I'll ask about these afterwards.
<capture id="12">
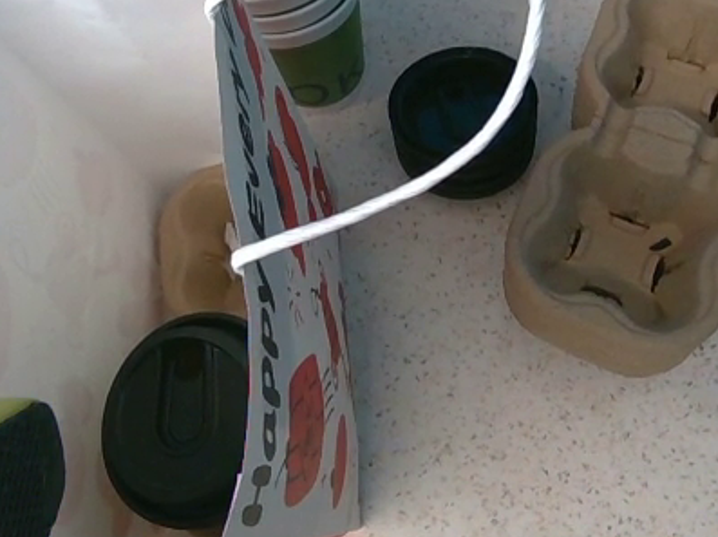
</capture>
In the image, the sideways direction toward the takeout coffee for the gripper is left.
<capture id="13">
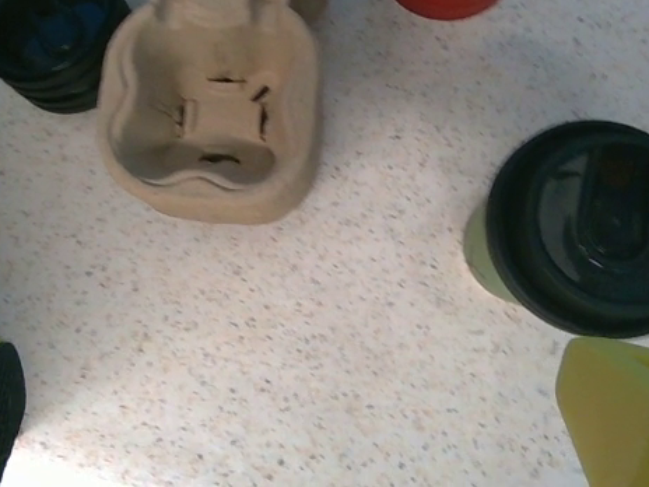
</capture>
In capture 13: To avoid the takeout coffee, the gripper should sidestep left.
